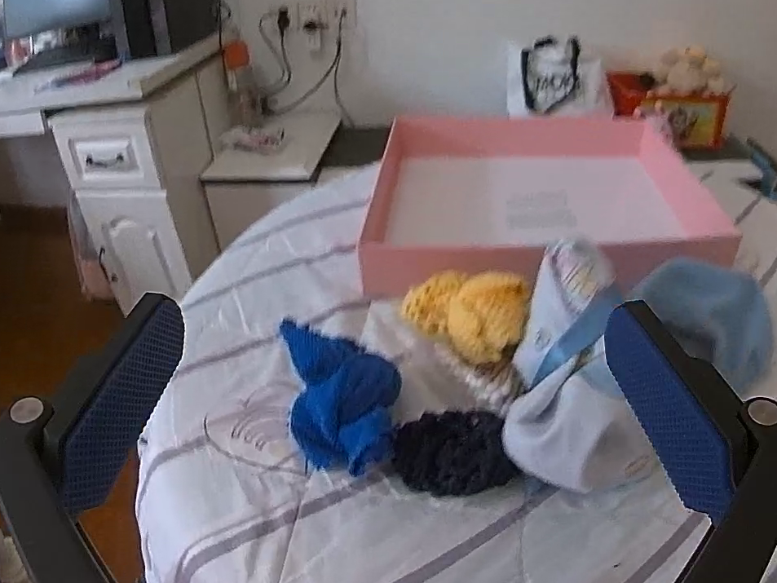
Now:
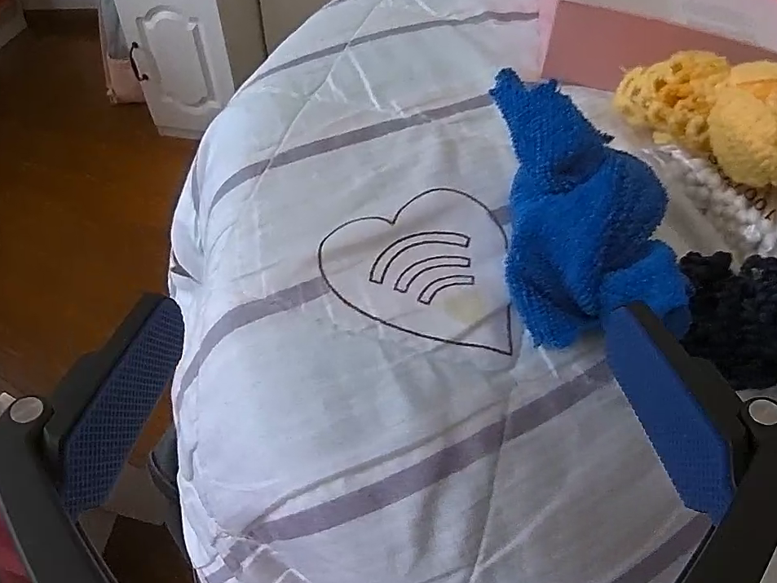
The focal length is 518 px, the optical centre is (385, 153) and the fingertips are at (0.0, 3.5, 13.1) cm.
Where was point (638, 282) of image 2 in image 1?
[355, 432]
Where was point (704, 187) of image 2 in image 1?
[450, 367]
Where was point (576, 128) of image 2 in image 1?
[317, 349]
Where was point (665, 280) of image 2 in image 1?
[367, 430]
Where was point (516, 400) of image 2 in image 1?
[306, 498]
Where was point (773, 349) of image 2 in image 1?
[463, 471]
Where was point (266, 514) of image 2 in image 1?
[180, 563]
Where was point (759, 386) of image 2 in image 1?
[458, 493]
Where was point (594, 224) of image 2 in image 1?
[328, 401]
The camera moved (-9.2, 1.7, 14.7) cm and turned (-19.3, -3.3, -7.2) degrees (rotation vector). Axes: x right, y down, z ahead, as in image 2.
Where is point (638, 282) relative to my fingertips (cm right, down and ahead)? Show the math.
Match in image 1: (355, 432)
Lens distortion: too large to triangulate
Depth by eye ≈ 14.3 cm
Right of the camera ≈ 7.8 cm
Down from the camera ≈ 4.0 cm
Offset = (right, down, depth) - fingertips = (7.8, 4.0, 14.3) - (0.0, 3.5, 13.1) = (7.8, 0.5, 1.2) cm
Between the fingers? no
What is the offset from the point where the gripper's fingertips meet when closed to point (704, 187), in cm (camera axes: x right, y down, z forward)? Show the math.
Match in image 1: (450, 367)
Lens distortion: too large to triangulate
Depth by eye ≈ 20.2 cm
Right of the camera ≈ 14.4 cm
Down from the camera ≈ 1.6 cm
Offset = (right, down, depth) - fingertips = (14.4, 1.6, 20.2) - (0.0, 3.5, 13.1) = (14.4, -1.9, 7.1) cm
Between the fingers? no
